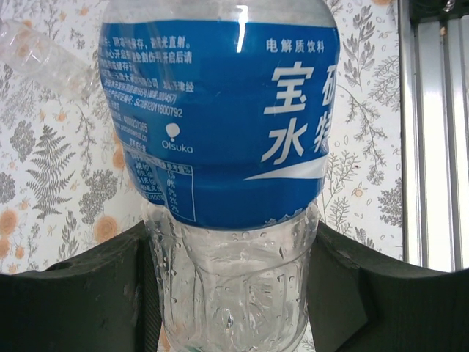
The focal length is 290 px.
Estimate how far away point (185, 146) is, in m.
0.061
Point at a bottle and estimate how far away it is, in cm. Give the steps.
Position in the image: (28, 50)
Edges: (34, 79), (54, 43)
Size in the image = sqrt((54 - 34)**2 + (79 - 43)**2) = 41 px
Physical size ~ 7.4 cm
Distance from the camera = focal length * physical size / size in the image = 290 * 7.4 / 41 = 52.3 cm
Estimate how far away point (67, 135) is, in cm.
46.2
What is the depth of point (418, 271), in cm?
6.9
